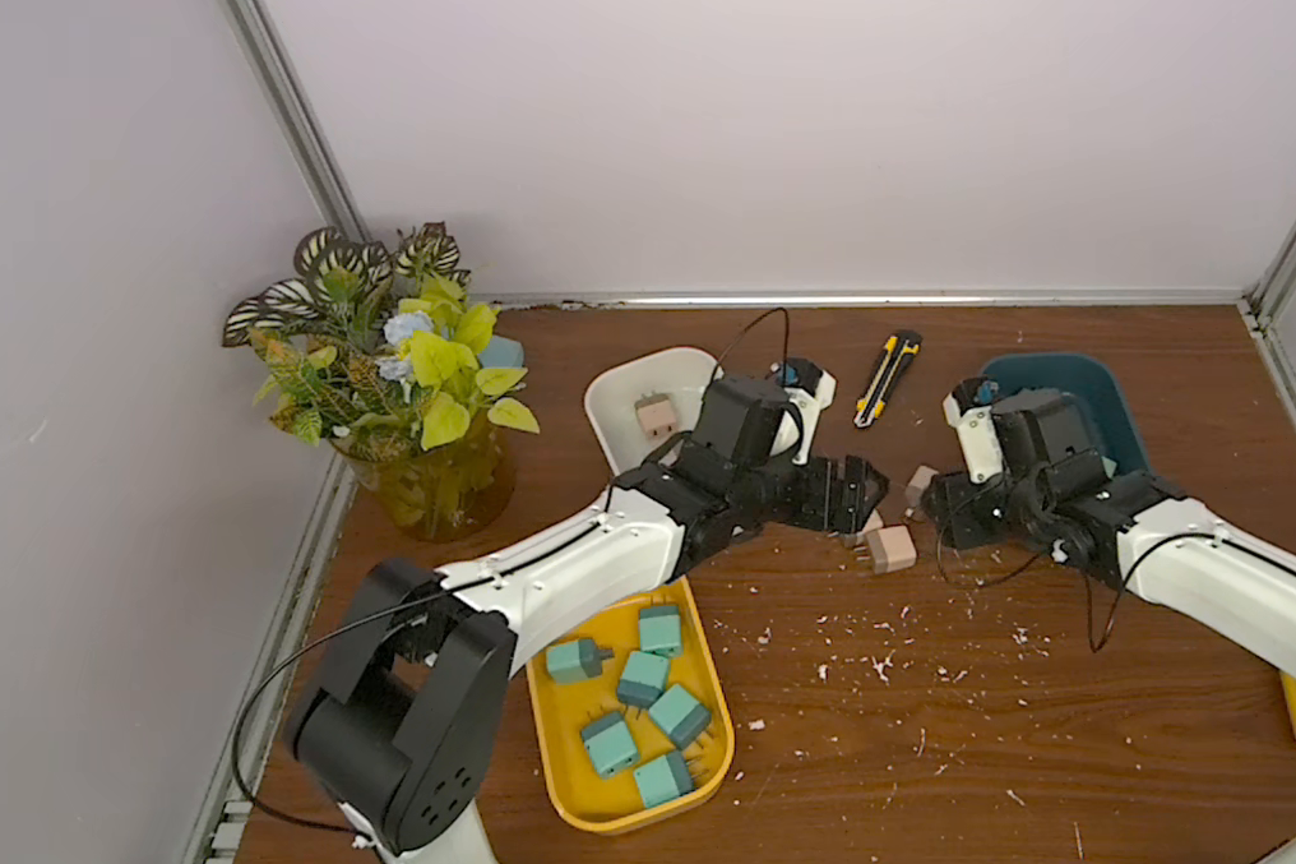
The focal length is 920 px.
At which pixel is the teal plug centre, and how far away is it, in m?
(643, 677), 0.887 m
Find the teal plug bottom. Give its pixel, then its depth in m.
(680, 716), 0.853 m
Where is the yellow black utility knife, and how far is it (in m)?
(898, 350), 1.161 m
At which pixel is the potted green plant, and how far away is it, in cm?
(387, 355), 84.8 cm
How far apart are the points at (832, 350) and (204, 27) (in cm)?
75.1
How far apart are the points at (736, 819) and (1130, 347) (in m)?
0.765
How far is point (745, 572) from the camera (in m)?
0.984
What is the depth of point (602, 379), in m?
1.075
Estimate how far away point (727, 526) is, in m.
0.698
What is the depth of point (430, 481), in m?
0.994
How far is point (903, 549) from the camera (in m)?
0.969
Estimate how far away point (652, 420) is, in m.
1.092
